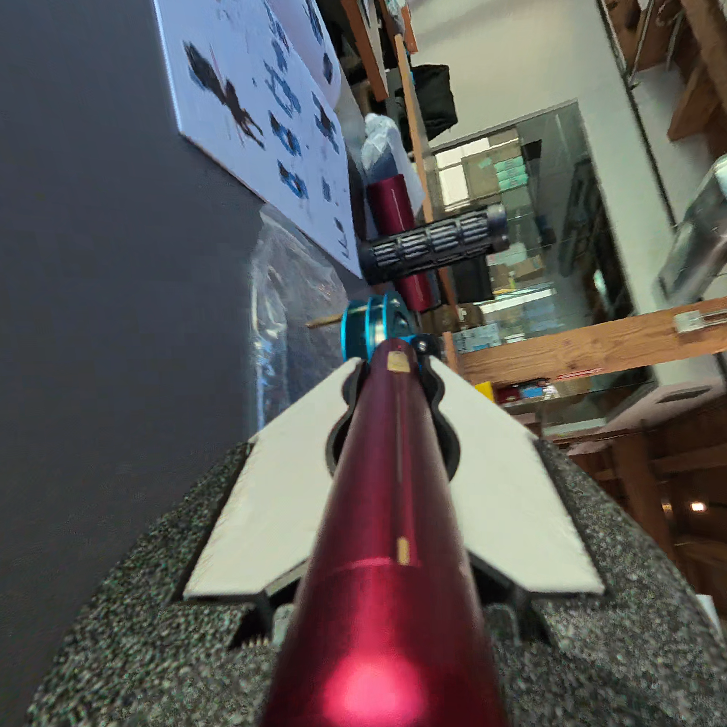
pixel (106, 202) depth (inches): 6.9
pixel (363, 651) distance from lens (inches): 1.6
distant one of pixel (664, 404), pixel (103, 23): pixel (664, 404)
nearer item, pixel (677, 255) vs pixel (444, 324): pixel (677, 255)
